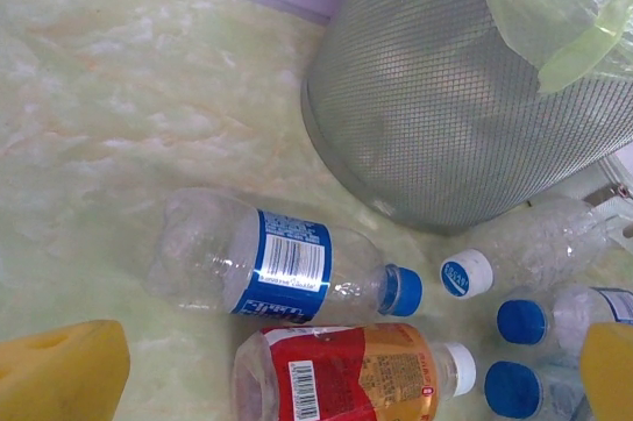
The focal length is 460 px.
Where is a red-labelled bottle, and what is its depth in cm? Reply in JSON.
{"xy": [338, 390], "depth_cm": 20.6}
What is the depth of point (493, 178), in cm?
29.9
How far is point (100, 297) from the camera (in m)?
0.235
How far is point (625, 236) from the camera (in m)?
0.405
